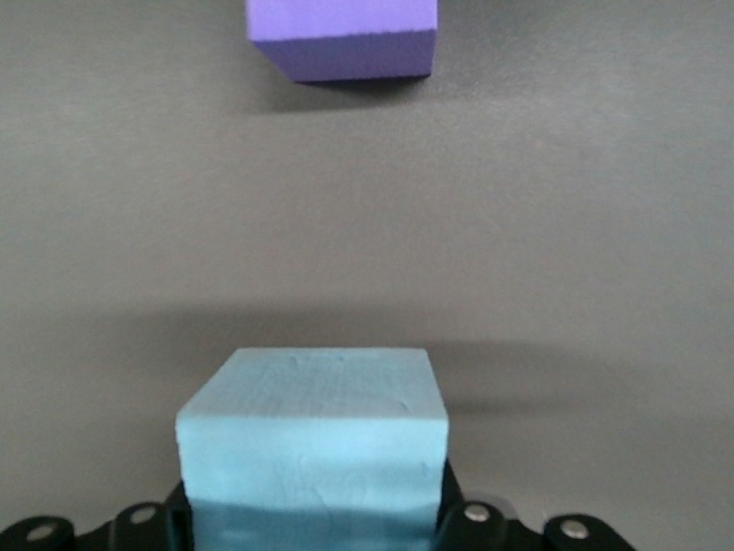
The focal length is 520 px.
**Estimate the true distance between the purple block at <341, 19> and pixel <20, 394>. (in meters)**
0.234 meters

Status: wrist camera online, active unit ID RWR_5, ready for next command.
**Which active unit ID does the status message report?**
The active unit ID is RWR_5.

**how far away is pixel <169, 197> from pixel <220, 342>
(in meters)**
0.070 meters

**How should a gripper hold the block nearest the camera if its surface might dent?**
Hold it by opposite sides with gentle, even pressure.

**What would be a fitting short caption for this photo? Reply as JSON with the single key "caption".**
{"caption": "A light blue block by black gripper parts, with a purple block ahead on a grey surface"}

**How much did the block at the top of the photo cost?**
The photo doesn't show its price, so I can't tell.

